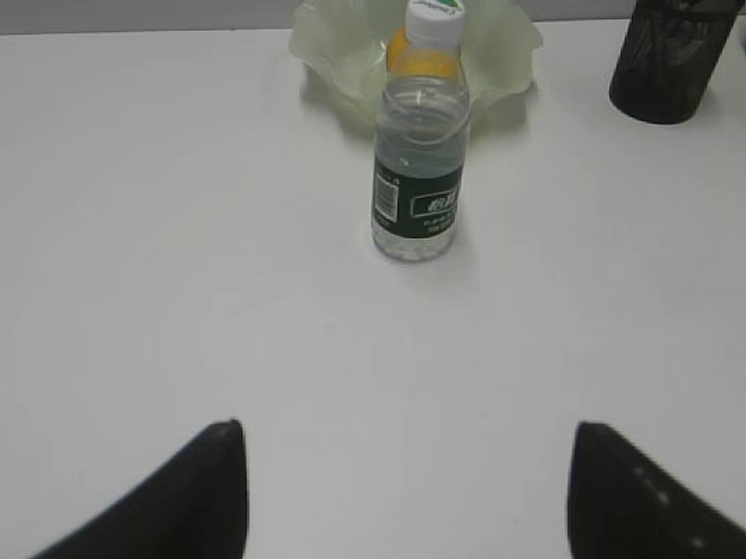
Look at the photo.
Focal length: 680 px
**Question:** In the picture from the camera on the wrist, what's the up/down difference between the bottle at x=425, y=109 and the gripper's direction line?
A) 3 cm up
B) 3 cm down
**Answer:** A) 3 cm up

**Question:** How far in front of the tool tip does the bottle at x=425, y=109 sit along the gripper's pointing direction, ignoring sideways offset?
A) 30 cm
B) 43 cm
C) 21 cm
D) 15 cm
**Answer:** A) 30 cm

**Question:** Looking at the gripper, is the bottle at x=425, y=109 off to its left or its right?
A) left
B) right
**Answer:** B) right

